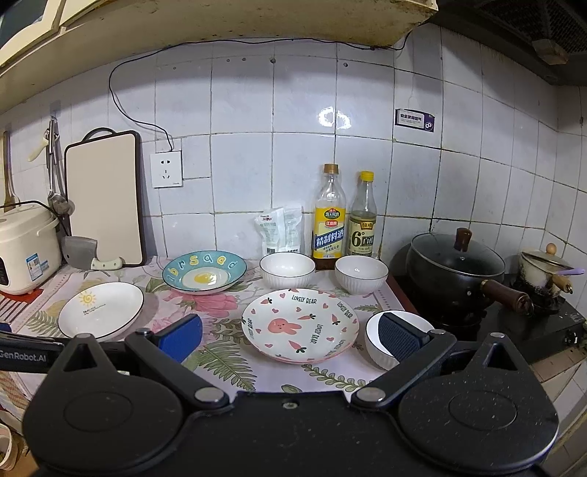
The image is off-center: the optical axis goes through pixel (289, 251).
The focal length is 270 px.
Prompt: In inches, what is the displacement from the camera's optical center to the brown handle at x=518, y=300? Use the axes x right, y down, z forward.
Response: (13.4, 2.7, 11.6)

Prompt: I need the 3D location of the yellow-labelled cooking wine bottle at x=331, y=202 in the camera's coordinate frame (x right, y down, z forward). What is it in inches?
Response: (4.0, -4.8, 25.2)

